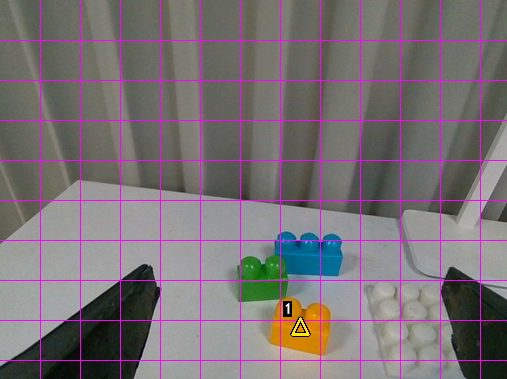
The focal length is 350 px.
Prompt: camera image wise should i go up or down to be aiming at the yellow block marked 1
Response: Down.

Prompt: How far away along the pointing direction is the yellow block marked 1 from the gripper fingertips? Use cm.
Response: 19.0 cm.

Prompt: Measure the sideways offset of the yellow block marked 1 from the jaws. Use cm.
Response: 3.2 cm to the right.

